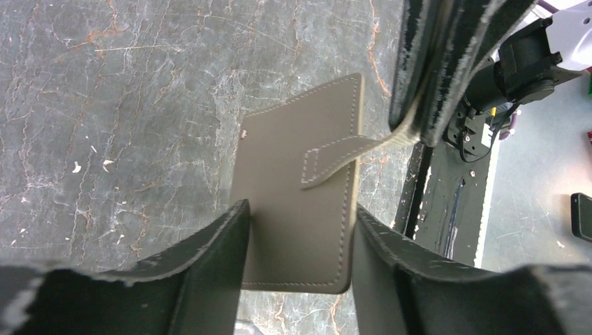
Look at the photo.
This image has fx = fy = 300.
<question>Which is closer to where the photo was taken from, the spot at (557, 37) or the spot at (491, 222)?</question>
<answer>The spot at (557, 37).</answer>
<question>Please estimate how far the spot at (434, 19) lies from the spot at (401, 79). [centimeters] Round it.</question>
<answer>2 centimetres.</answer>
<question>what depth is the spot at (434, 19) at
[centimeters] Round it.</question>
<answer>8 centimetres.</answer>
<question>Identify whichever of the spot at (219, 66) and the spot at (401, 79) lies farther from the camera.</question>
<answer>The spot at (219, 66).</answer>
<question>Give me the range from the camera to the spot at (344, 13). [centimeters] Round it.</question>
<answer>44 centimetres.</answer>
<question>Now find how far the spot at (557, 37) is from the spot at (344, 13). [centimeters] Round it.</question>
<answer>26 centimetres.</answer>
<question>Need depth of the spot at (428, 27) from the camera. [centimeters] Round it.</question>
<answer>8 centimetres.</answer>
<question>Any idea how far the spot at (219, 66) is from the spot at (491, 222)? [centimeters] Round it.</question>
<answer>45 centimetres.</answer>
